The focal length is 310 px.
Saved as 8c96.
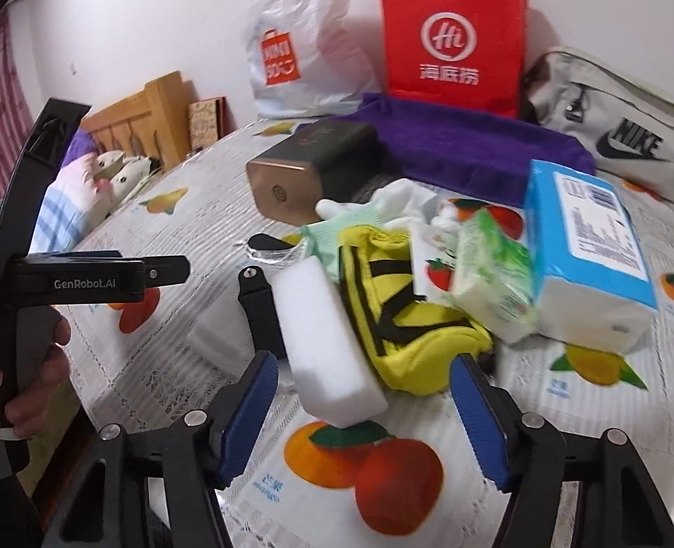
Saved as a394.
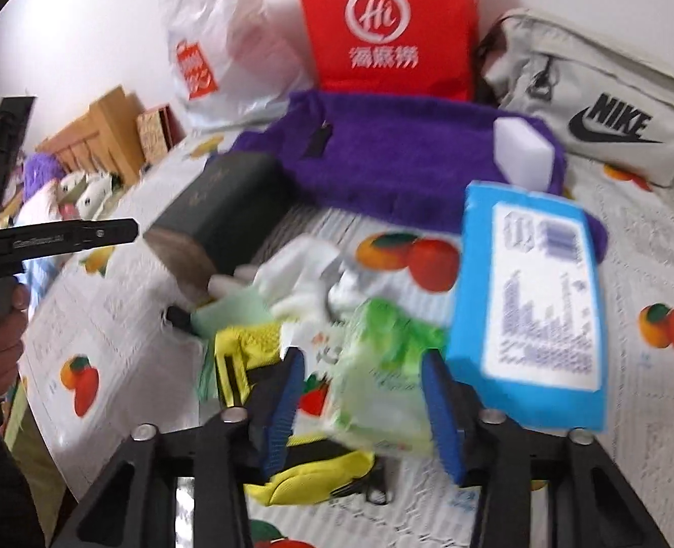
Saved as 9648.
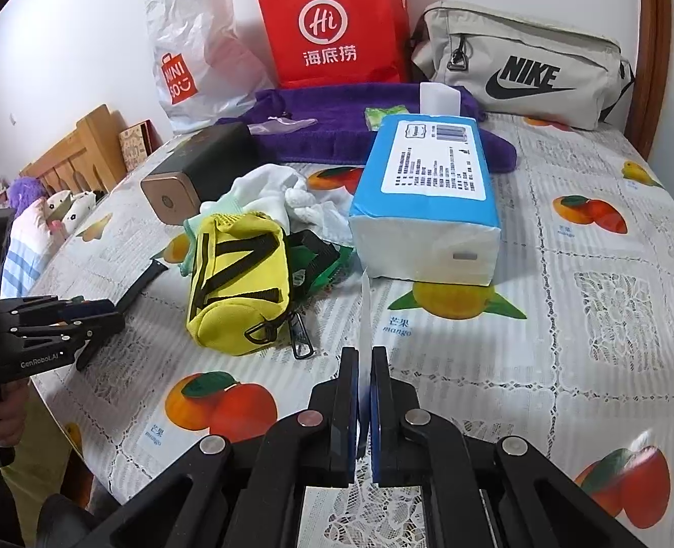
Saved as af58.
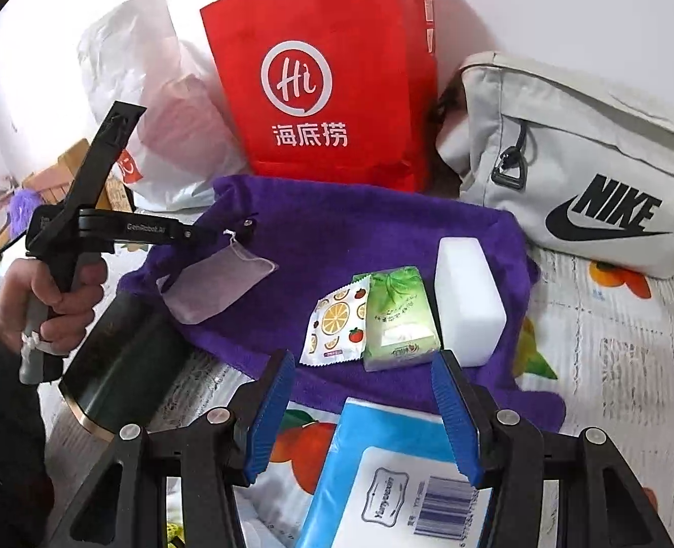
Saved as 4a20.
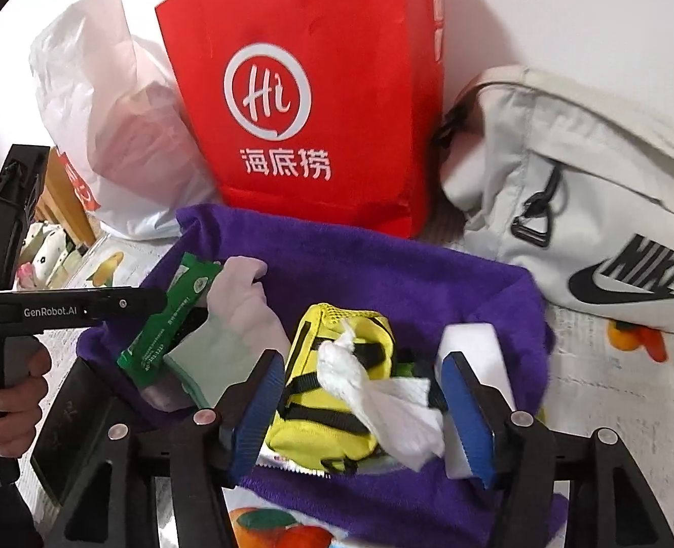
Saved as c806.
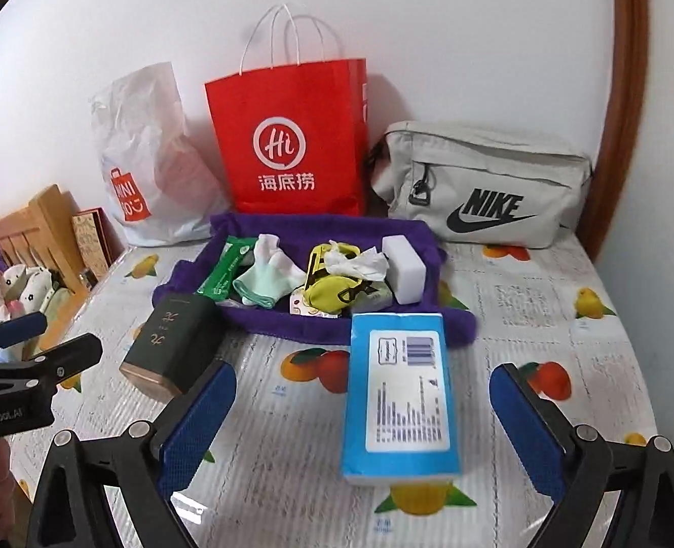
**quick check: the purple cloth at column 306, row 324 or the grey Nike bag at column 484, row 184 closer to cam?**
the purple cloth

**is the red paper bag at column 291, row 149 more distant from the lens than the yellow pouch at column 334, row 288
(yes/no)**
yes

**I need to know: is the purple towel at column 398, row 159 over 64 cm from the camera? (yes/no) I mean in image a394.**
no

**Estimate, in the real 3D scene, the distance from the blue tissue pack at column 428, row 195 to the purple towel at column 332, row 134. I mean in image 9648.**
about 18.0 cm

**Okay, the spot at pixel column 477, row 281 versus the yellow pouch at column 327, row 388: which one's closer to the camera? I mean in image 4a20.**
the yellow pouch at column 327, row 388

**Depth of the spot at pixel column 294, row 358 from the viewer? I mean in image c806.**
about 33.6 cm

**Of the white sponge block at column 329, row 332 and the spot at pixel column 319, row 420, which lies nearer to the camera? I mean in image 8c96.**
the white sponge block at column 329, row 332

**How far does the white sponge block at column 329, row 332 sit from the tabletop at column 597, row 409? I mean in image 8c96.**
about 16.9 cm

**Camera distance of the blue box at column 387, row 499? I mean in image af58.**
about 11.2 cm

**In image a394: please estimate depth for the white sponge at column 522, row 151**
about 21.6 cm

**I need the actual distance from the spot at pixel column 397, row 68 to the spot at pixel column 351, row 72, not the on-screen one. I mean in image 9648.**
about 7.5 cm

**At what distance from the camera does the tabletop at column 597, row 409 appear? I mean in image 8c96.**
about 12.5 cm

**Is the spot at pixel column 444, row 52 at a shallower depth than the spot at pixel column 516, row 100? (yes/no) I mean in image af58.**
no

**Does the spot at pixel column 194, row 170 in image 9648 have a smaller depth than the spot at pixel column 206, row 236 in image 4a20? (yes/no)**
yes

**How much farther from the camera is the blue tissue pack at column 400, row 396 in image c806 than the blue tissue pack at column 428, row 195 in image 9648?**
5.9 cm

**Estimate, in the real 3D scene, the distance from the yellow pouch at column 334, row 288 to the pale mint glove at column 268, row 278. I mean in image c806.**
about 10.3 cm

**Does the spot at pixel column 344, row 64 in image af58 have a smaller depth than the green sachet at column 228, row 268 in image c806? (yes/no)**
yes

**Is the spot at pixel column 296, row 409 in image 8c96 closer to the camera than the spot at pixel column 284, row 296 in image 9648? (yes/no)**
yes

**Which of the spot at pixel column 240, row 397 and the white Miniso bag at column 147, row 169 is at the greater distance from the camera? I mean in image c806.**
the white Miniso bag at column 147, row 169

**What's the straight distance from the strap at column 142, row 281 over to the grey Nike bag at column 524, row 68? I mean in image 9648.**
about 54.6 cm

